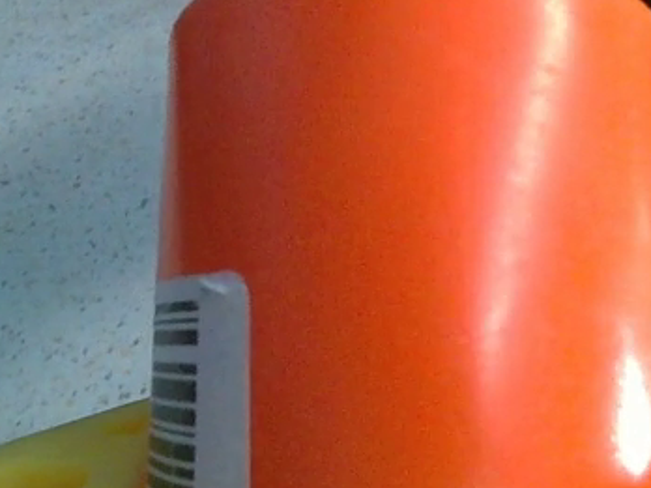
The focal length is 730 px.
(1) Tell me the distance from the camera to pixel x=558, y=260.
Options: 2 inches | 4 inches
Solution: 2 inches
(2) Tell me the distance from the camera to pixel x=38, y=378.
Options: 13 inches | 29 inches
Solution: 13 inches
(3) Tell me the distance from the camera to pixel x=115, y=172.
Options: 6 inches | 10 inches | 17 inches | 3 inches
Solution: 17 inches
(4) Tell me the distance from the camera to pixel x=332, y=81.
Options: 3 inches | 2 inches | 1 inch
Solution: 2 inches
